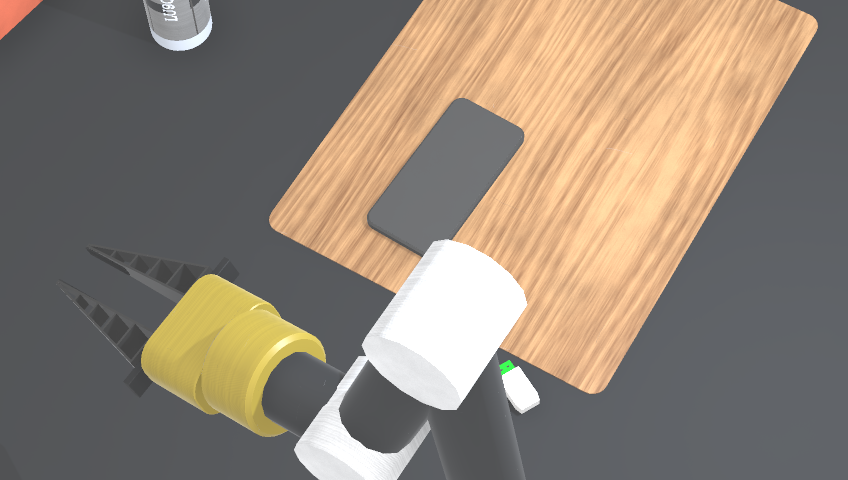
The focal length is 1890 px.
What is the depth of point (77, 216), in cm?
153.0
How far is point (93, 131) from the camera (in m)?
1.568
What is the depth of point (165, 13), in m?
1.558
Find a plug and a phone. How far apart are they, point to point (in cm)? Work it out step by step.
Plug: pixel (518, 388), depth ≈ 144.2 cm
Phone: pixel (445, 177), depth ≈ 153.1 cm
Difference across the image ≈ 17.3 cm
Depth difference = 153.1 - 144.2 = 8.9 cm
Total distance = sqrt(difference across the image^2 + depth difference^2) = sqrt(17.3^2 + 8.9^2) = 19.5 cm
